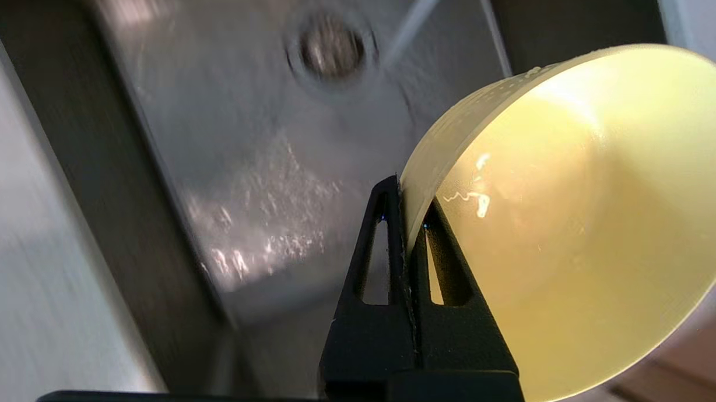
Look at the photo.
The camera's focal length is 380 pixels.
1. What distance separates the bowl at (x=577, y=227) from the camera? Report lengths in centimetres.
About 16.9 centimetres
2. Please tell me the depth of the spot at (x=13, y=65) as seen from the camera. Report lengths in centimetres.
About 21.8 centimetres
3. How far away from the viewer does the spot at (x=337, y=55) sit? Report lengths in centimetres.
About 46.4 centimetres
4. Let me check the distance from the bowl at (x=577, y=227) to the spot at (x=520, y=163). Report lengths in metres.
About 0.042 metres
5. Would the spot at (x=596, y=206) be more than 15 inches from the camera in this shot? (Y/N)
N
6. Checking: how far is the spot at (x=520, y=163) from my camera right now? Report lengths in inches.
About 6.4 inches
